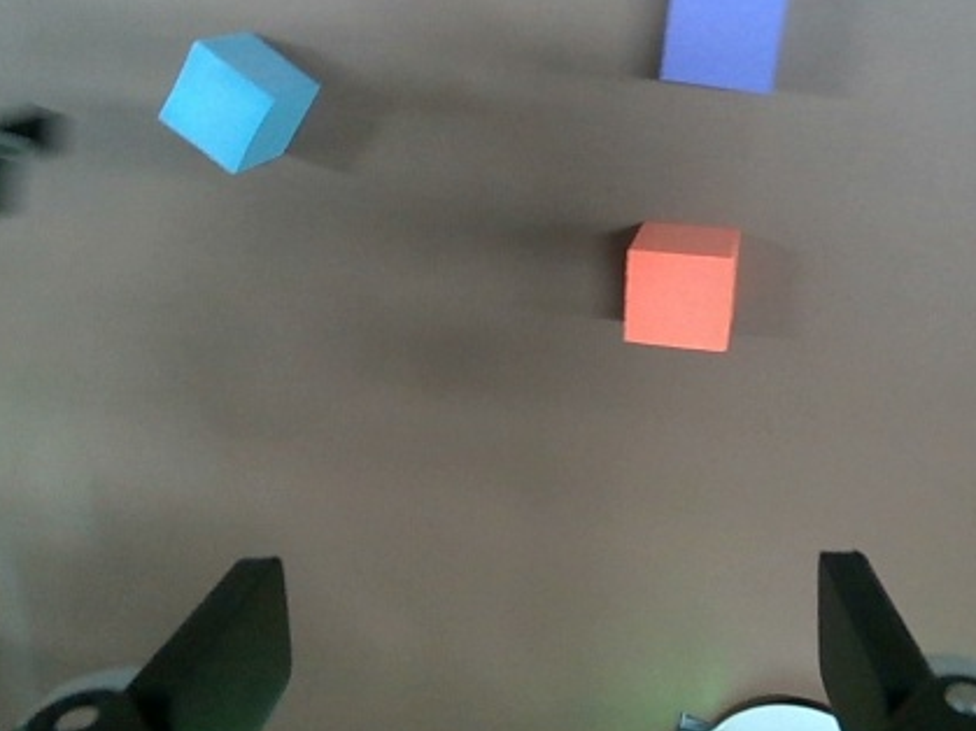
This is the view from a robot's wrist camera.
the orange block seen at (x=679, y=285) observed depth: 54 cm.
claw alignment to the purple block seen at (x=725, y=29): Right 7 cm; up 14 cm.
L/R of the orange block seen at (x=679, y=285) w.r.t. gripper: Right.
TCP to the purple block seen at (x=725, y=29) along tool axis: 34 cm.
